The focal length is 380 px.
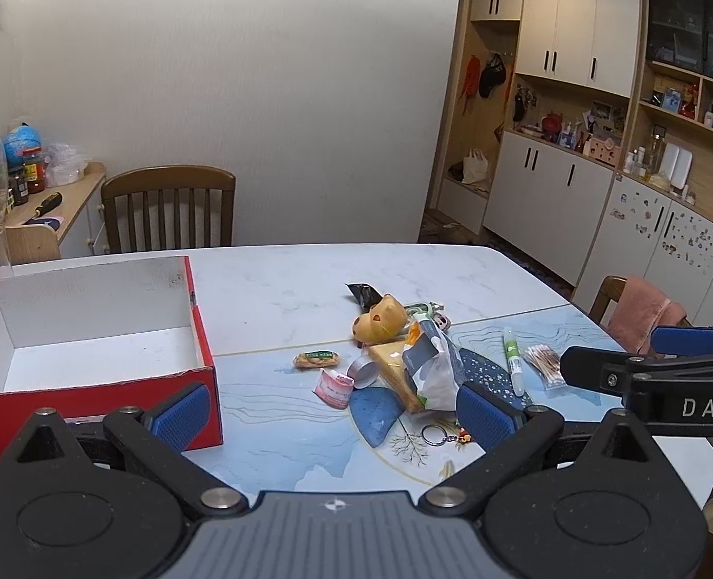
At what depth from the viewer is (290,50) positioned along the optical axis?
1110 millimetres

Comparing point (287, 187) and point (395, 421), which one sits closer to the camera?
point (395, 421)

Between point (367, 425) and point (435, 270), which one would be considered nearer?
point (367, 425)

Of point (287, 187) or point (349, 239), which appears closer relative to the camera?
point (287, 187)

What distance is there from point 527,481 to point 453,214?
3424 mm

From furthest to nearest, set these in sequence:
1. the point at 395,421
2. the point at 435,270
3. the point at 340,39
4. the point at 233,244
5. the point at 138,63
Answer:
the point at 233,244
the point at 340,39
the point at 138,63
the point at 435,270
the point at 395,421

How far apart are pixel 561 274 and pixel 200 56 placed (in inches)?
93.28

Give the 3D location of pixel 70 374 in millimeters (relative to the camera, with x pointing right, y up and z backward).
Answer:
(-346, -104, -362)

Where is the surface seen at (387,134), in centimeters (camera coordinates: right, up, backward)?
(12.7, 60.6, -142.1)

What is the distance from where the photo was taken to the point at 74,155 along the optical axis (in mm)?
868

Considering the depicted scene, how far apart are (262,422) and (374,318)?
0.639 feet

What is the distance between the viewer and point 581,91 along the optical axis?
2061 millimetres

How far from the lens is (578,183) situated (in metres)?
2.080

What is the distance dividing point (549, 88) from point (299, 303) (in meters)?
2.857

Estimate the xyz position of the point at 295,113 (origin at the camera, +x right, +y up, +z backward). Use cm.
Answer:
(-20.7, 62.0, -123.6)

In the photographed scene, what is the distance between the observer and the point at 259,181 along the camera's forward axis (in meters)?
1.308

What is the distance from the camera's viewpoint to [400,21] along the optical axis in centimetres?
119.0

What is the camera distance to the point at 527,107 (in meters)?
2.534

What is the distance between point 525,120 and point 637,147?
40.53 inches

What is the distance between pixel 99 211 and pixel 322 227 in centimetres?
84.4

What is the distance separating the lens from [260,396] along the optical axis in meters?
0.409

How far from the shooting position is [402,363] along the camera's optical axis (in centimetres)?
46.2

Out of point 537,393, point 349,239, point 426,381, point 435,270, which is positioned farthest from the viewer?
point 349,239
